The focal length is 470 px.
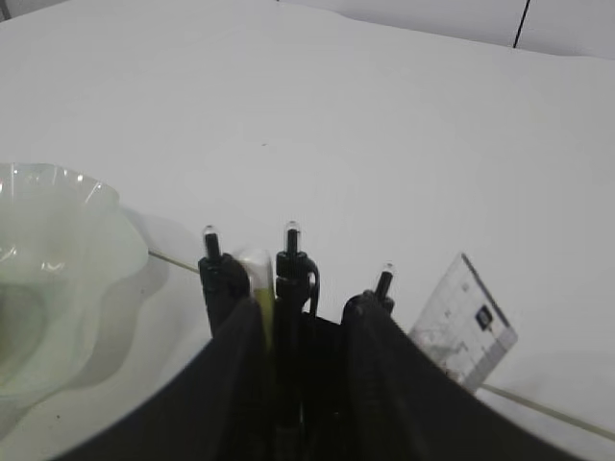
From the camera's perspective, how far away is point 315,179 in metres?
0.418

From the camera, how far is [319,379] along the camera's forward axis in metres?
0.172

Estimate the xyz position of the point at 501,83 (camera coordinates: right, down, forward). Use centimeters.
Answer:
(23.5, -15.8, 58.1)

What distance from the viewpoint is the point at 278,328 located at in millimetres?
169

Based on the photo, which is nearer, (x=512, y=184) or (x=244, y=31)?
(x=512, y=184)

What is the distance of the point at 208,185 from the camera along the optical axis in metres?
0.406

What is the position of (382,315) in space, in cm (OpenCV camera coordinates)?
(1.6, 2.3, 10.4)

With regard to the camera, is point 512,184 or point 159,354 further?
point 512,184

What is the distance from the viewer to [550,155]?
1.494 feet

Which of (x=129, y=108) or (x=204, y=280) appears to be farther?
(x=129, y=108)

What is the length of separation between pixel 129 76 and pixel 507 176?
440 mm

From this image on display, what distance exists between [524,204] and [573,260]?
6.7 centimetres

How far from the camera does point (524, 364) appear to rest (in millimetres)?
277

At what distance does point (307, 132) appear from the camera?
0.481 meters

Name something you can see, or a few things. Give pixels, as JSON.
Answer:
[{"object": "clear ruler", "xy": [466, 322]}]

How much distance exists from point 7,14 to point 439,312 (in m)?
1.367

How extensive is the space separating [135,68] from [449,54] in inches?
16.22

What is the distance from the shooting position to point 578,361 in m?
0.279
